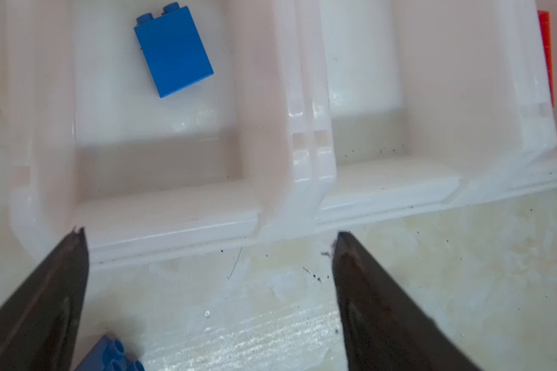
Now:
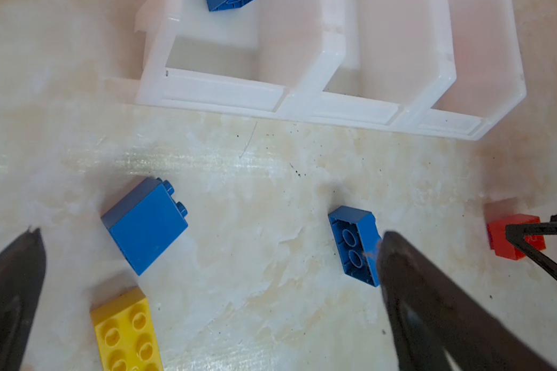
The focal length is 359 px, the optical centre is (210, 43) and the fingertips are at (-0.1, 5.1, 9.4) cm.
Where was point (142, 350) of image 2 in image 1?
out of view
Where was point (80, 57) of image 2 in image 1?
out of view
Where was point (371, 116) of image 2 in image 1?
[417, 198]
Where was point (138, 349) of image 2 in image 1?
out of view
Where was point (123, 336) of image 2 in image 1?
out of view
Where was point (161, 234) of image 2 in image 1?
out of view
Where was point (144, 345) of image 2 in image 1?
out of view
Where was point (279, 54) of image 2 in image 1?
[255, 148]
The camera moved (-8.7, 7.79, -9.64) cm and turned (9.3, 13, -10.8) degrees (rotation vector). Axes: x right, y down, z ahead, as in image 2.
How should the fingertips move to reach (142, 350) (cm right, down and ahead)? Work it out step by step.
Match in image 1: out of view, so can't triangulate
Estimated depth ≈ 21.1 cm
Right of the camera ≈ -4.0 cm
Down from the camera ≈ 16.9 cm
Offset = (right, down, depth) − fingertips = (-4.0, 16.9, 21.1) − (-0.1, 5.1, 9.4) = (-3.9, 11.8, 11.7) cm
Between the fingers? no
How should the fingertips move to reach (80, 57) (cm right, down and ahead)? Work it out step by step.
Match in image 1: out of view, so can't triangulate
Estimated depth ≈ 24.8 cm
Right of the camera = (x − centre x) × depth ÷ focal length = (80 − 210) × 24.8 ÷ 359 = -9.0 cm
Down from the camera = (y − centre y) × depth ÷ focal length = (57 − 43) × 24.8 ÷ 359 = 1.0 cm
Offset = (right, down, depth) − fingertips = (-9.0, 1.0, 24.8) − (-0.1, 5.1, 9.4) = (-8.9, -4.1, 15.4) cm
Between the fingers? no
